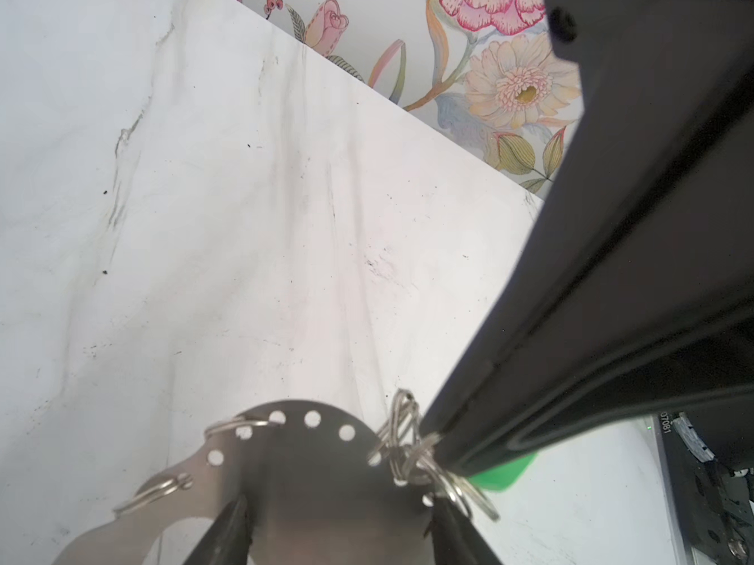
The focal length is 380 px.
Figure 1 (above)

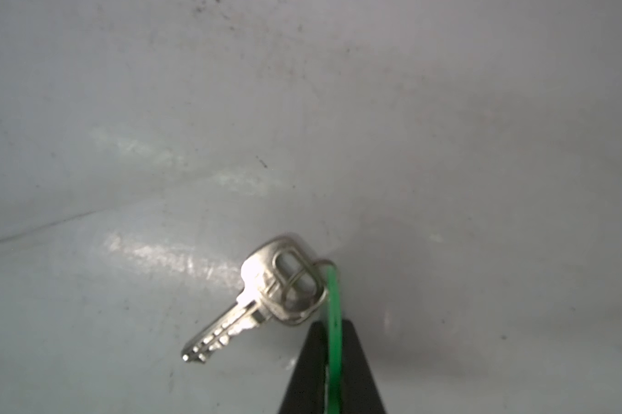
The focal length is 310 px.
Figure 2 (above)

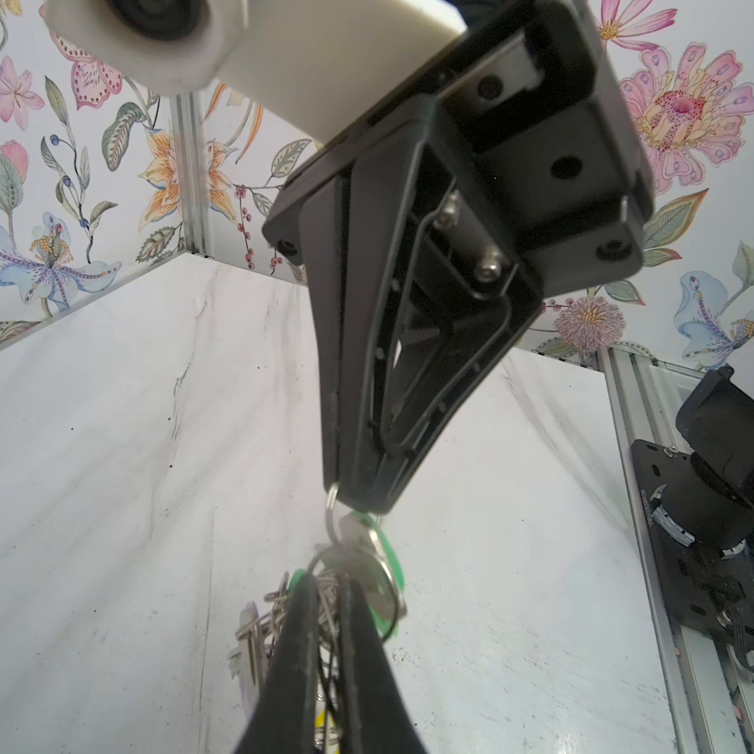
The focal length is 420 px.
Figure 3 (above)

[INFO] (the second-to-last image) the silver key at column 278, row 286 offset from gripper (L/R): left by 0.015 m
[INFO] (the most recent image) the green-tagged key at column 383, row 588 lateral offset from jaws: right by 0.013 m
